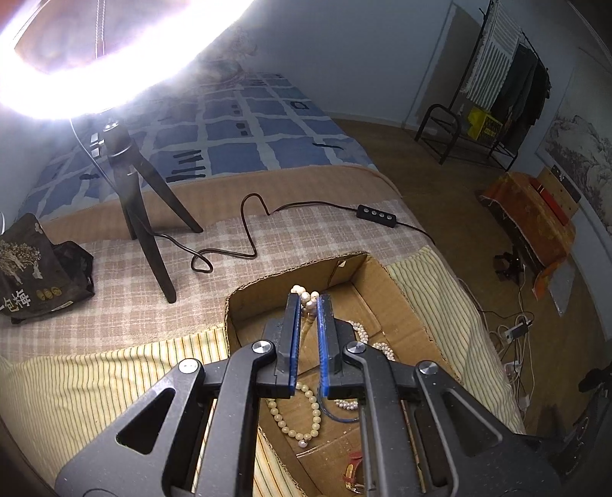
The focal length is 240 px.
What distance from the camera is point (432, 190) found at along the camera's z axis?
119.4 centimetres

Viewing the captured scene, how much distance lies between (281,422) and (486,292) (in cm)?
100.5

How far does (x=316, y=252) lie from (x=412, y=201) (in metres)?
0.938

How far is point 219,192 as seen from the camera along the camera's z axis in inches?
14.39

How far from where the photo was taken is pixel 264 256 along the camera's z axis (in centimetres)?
30.7

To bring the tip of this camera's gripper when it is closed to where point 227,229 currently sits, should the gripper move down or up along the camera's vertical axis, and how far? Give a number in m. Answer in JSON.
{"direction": "up", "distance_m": 0.053}

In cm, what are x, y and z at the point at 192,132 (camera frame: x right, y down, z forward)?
(-29.9, -28.6, 51.9)

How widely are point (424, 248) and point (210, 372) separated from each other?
37.4 centimetres

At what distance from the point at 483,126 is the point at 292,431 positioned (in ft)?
7.122

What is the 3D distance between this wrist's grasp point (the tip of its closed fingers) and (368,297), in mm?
164

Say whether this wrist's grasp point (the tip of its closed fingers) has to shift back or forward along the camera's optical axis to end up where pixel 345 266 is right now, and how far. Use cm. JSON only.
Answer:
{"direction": "forward", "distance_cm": 12.9}

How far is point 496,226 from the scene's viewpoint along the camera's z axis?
1.137m

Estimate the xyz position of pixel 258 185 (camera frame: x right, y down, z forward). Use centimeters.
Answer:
(-8.3, -9.6, 39.3)

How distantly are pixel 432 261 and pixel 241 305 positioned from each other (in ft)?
0.965

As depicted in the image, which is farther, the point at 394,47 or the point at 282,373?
the point at 394,47

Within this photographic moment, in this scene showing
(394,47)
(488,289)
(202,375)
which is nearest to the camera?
(202,375)

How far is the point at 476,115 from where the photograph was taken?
4.432 feet

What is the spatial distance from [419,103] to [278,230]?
1.992 metres

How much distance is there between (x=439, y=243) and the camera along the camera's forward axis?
926mm

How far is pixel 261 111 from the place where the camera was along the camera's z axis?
0.662 metres

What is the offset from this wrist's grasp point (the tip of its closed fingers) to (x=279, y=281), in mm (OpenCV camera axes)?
(-26, 3, 93)

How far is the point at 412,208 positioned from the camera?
1.050m

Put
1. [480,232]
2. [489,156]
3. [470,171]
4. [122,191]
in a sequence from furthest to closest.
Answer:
[489,156]
[470,171]
[480,232]
[122,191]

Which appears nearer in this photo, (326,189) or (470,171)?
(326,189)

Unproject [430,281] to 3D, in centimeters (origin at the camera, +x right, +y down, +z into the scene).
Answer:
(18.5, 6.0, 31.8)

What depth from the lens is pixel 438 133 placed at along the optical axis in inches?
73.76

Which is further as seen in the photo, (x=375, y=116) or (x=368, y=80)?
(x=375, y=116)
